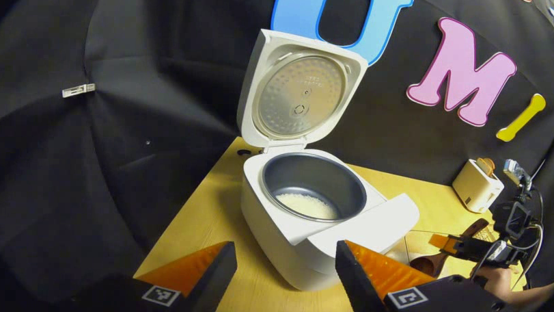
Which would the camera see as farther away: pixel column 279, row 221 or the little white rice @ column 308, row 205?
little white rice @ column 308, row 205
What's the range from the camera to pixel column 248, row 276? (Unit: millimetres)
333
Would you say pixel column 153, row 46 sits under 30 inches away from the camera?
Yes
